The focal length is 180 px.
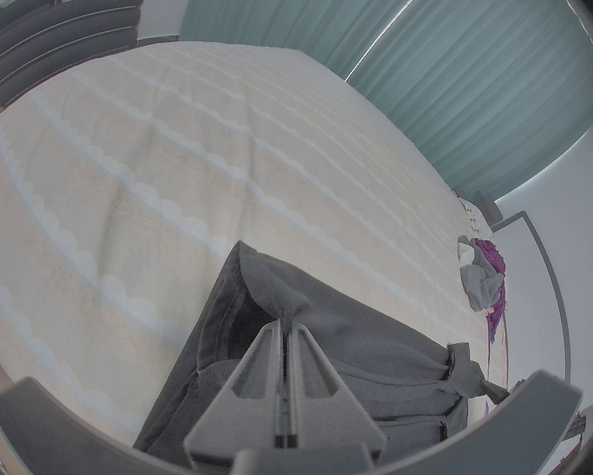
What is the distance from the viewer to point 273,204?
19.9 centimetres

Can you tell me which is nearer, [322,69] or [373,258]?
[373,258]

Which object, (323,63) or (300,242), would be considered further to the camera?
(323,63)

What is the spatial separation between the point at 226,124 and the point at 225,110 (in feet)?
0.12

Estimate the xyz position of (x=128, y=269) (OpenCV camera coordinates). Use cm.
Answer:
(-12.2, 2.4, 10.3)

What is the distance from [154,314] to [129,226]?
72 mm

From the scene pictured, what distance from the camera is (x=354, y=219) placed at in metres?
0.26

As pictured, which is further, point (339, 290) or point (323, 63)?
point (323, 63)

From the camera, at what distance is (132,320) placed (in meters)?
0.09

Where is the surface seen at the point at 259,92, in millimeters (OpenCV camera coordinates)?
(-68, -282, 297)

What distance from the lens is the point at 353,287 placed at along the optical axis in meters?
0.21

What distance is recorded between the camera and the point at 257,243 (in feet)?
0.56

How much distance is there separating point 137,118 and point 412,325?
46.2 centimetres

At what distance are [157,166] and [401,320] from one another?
351 millimetres

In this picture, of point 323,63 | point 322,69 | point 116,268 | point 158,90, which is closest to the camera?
point 116,268

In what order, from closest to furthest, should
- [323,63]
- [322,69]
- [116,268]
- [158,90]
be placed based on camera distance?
[116,268] < [158,90] < [322,69] < [323,63]

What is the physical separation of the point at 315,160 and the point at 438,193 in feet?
2.53

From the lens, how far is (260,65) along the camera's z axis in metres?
0.39

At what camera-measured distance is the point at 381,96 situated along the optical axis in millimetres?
1072

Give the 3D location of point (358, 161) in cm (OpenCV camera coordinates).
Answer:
(13.2, -15.8, 36.2)

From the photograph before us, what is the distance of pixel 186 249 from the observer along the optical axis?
5.28 inches

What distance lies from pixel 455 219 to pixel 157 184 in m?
1.04

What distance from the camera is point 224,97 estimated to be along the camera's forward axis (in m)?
0.24
